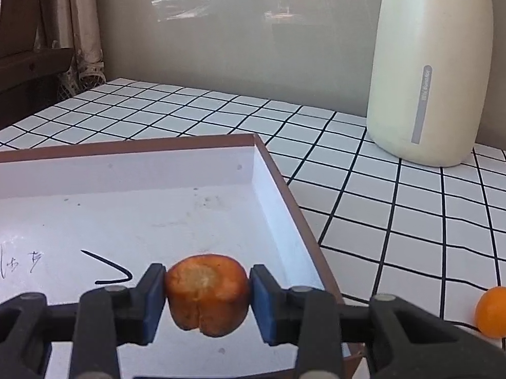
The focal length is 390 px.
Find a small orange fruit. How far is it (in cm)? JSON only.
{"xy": [207, 293], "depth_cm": 11.8}
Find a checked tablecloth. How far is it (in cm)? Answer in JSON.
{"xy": [423, 224], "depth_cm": 27.3}
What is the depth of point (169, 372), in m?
0.17
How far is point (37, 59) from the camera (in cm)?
55.6
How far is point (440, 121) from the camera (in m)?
0.32
